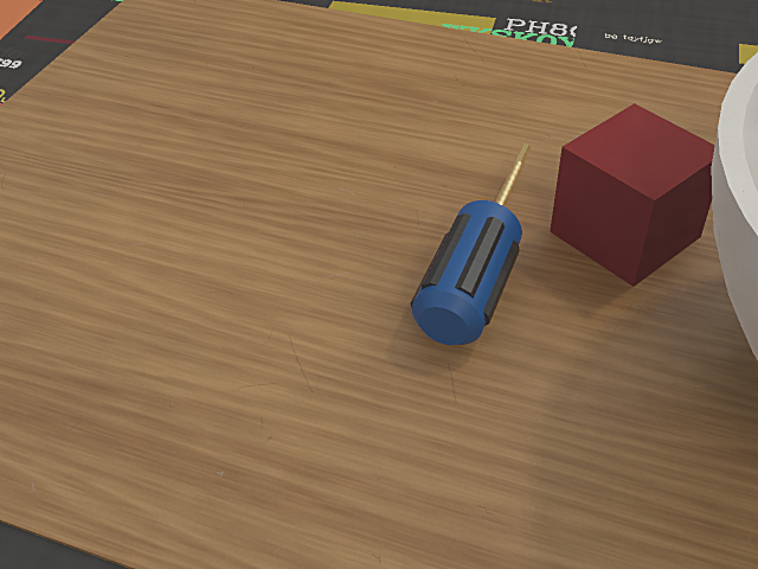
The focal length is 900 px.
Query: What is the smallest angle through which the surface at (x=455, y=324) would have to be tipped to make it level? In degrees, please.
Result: 90
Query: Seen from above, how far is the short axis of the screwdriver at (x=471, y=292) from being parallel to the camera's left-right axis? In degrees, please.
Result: 23
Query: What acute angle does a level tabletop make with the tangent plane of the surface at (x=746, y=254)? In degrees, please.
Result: 85
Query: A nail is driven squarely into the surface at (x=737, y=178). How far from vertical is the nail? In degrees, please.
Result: 0
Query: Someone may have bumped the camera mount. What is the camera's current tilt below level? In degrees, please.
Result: 45
